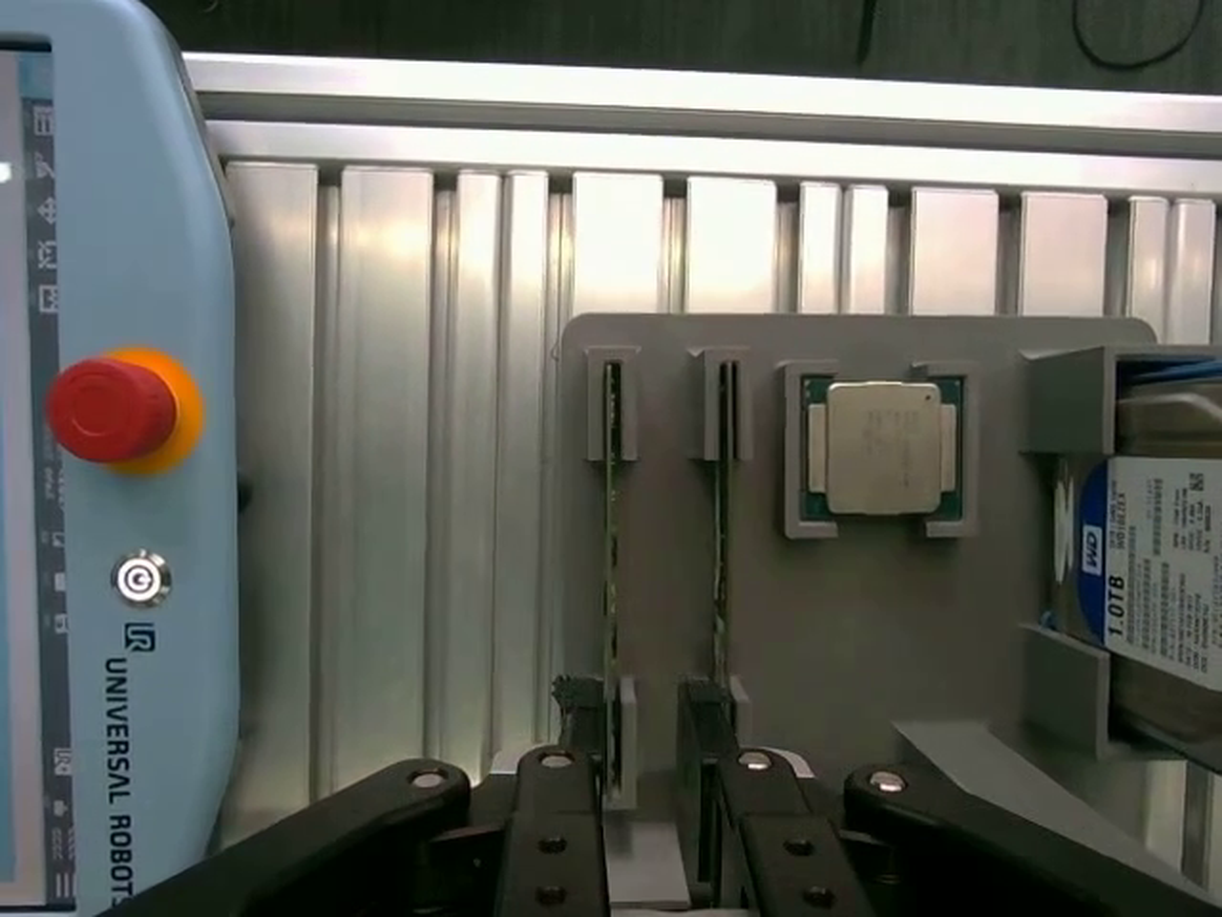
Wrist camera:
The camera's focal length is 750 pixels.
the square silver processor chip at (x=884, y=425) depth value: 24.4 centimetres
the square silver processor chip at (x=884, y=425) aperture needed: 3.7 centimetres
